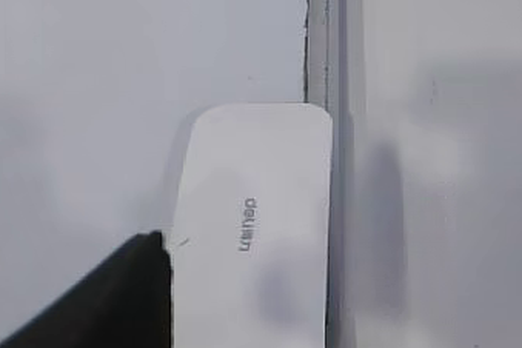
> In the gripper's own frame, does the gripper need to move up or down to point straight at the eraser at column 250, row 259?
It's down in the gripper's frame.
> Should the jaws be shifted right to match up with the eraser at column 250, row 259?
no
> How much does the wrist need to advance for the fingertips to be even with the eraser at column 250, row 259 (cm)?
13.7 cm in the pointing direction.
